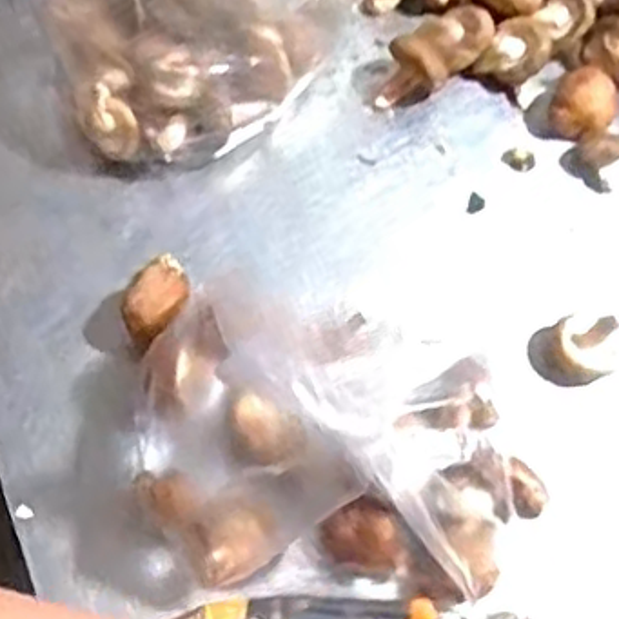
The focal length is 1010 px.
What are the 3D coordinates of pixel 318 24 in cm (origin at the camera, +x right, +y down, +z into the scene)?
(0.4, -18.1, 67.1)

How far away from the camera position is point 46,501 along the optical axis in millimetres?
566

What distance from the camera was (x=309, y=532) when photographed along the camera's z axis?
1.761 ft

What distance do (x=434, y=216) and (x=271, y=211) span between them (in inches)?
4.09

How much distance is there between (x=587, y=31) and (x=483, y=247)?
0.537 feet

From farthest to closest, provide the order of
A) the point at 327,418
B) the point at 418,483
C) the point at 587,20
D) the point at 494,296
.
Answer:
the point at 587,20
the point at 494,296
the point at 418,483
the point at 327,418

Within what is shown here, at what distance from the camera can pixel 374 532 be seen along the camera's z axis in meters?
0.53

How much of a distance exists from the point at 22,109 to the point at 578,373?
15.69 inches

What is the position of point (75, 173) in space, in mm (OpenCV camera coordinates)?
(-154, -90, 666)

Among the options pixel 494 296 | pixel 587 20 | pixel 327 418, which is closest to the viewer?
pixel 327 418

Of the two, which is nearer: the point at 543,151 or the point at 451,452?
the point at 451,452

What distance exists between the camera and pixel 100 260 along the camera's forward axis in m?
0.64

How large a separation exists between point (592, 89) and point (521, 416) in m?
0.22

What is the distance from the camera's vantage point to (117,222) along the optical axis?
652 millimetres

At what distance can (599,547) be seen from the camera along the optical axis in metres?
0.59

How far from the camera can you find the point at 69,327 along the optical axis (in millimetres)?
624

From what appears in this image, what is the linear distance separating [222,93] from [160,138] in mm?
47

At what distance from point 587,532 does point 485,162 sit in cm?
24.6

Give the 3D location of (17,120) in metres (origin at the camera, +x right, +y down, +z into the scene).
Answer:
(-0.198, -0.128, 0.685)

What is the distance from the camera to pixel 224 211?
0.66m

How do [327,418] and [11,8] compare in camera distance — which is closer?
[327,418]

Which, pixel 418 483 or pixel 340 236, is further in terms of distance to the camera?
pixel 340 236

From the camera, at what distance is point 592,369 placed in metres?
0.60
